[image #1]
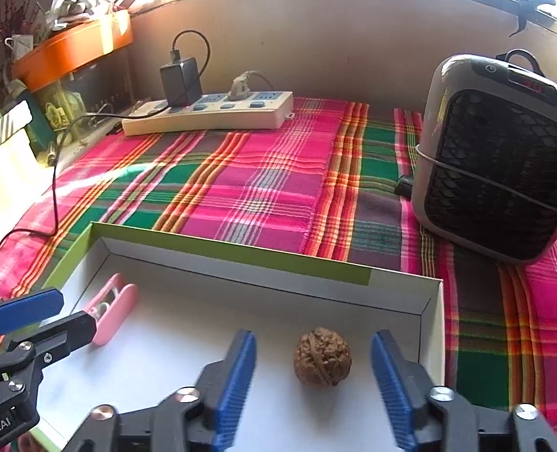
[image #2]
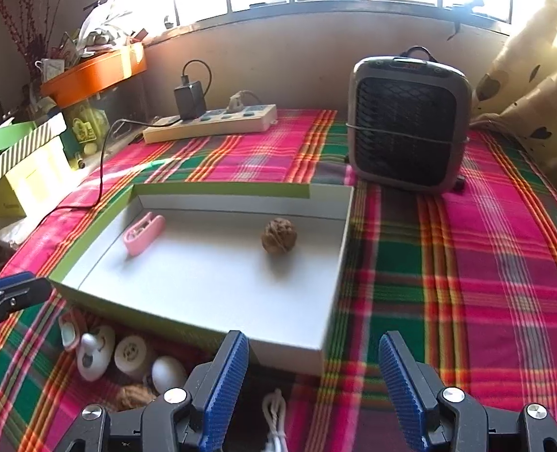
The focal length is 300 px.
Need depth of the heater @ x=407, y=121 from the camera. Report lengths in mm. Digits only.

239

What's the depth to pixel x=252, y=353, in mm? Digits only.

153

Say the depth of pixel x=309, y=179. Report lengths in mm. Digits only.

321

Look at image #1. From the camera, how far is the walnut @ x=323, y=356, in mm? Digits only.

122

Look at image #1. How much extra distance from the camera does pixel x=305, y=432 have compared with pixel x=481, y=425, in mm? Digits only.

62

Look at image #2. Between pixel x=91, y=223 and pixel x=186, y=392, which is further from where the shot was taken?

pixel x=91, y=223

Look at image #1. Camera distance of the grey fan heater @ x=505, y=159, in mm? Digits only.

132

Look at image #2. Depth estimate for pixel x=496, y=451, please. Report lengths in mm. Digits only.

47

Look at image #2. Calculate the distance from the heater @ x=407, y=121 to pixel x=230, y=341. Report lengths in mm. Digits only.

233

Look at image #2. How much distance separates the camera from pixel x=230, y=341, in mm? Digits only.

103

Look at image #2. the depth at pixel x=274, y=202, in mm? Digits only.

266

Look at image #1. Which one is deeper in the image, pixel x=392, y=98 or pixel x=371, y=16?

pixel x=392, y=98

